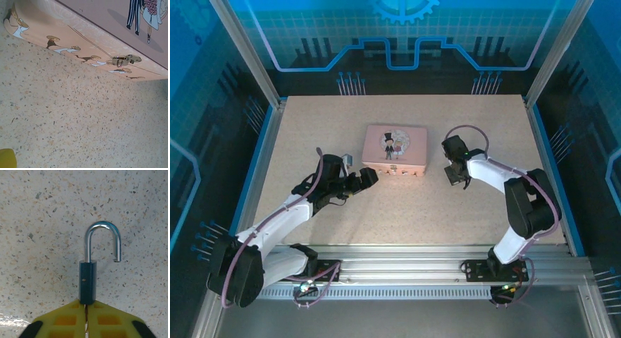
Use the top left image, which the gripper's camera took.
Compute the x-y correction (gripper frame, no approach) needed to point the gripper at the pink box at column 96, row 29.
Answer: 0.1 centimeters to the right; 6.4 centimeters up.
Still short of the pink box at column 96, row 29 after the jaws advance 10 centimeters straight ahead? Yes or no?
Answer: No.
